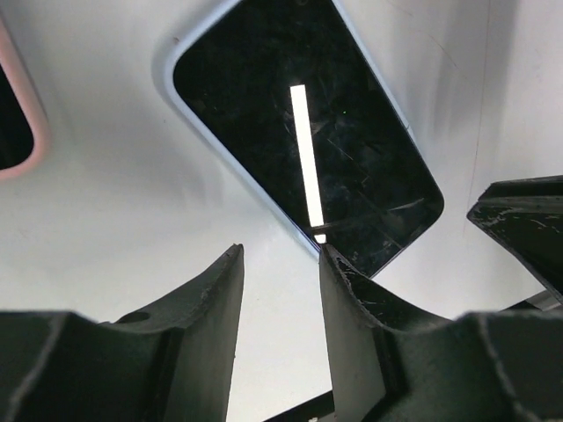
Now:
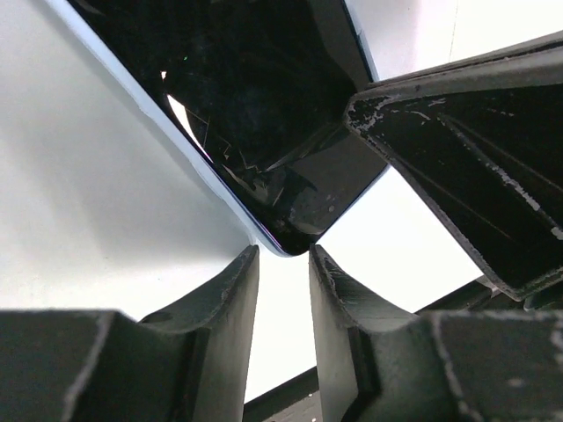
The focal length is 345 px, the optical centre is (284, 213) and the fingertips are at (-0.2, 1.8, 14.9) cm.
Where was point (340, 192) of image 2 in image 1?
[383, 248]
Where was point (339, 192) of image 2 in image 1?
[381, 248]
